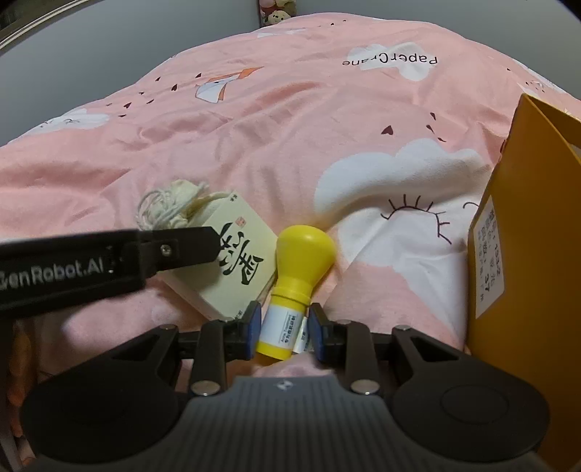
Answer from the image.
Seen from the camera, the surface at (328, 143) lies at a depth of 20 centimetres.
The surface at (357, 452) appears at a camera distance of 4 centimetres.
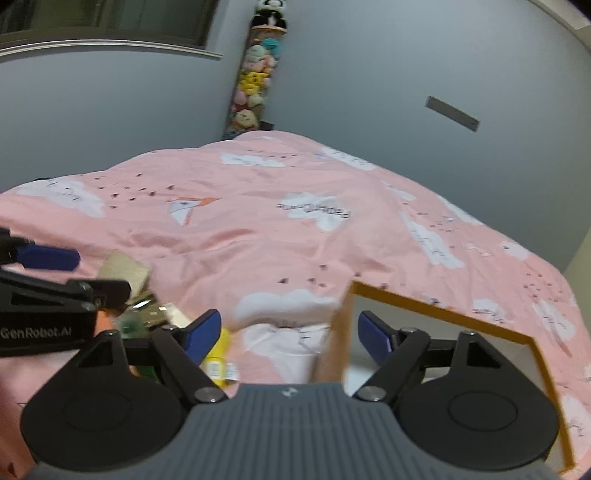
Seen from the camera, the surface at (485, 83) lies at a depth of 135 centimetres.
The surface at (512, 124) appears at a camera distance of 139 centimetres.
